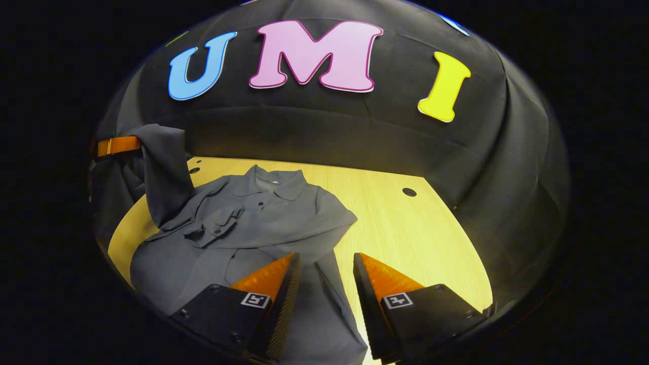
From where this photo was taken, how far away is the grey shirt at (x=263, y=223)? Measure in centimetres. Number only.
32.1

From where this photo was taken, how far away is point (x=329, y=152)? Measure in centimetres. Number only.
57.1

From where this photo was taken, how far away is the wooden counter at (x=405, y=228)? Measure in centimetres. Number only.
37.1

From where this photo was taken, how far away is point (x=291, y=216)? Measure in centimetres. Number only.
36.5

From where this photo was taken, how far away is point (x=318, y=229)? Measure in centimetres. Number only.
31.5

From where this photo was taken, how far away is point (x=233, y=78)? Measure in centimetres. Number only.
32.7

